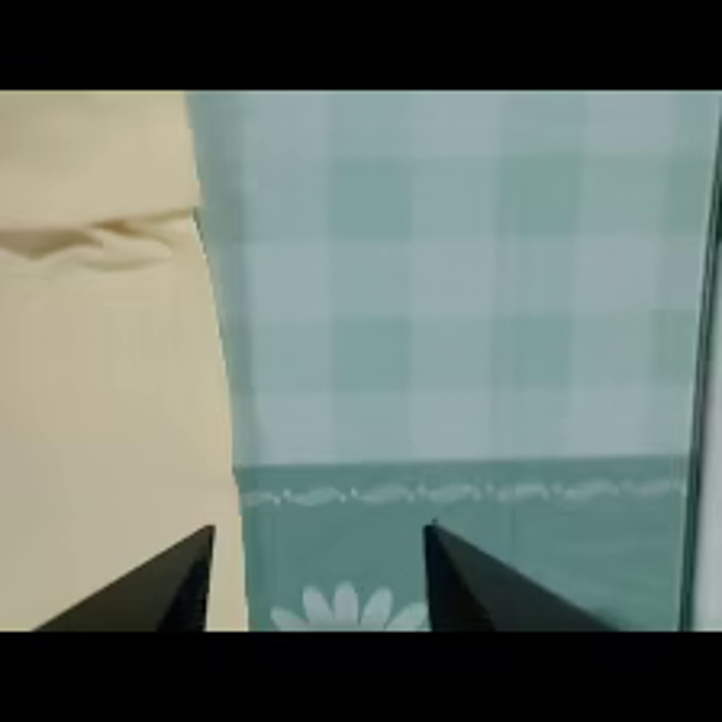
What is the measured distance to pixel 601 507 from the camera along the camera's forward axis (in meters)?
0.399

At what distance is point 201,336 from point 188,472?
7.4 centimetres

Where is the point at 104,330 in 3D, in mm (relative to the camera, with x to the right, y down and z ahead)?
(-105, -36, 372)

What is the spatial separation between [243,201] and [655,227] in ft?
0.658

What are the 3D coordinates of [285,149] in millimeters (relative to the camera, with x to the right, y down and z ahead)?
(-13, -119, 349)

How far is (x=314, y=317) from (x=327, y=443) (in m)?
0.067

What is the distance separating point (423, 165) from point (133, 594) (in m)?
0.269

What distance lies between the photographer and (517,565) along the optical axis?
1.334ft

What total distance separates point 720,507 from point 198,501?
0.921ft

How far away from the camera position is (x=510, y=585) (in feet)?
0.503

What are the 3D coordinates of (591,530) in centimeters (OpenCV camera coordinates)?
(15.1, 7.0, 40.2)

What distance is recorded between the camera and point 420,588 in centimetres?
41.0

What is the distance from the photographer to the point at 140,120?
0.344 metres

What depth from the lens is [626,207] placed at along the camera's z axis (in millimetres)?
358

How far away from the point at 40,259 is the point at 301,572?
0.697 feet

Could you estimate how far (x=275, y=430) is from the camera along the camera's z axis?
38.6cm

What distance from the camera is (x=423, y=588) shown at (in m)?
0.416

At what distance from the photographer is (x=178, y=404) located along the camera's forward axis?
383 millimetres
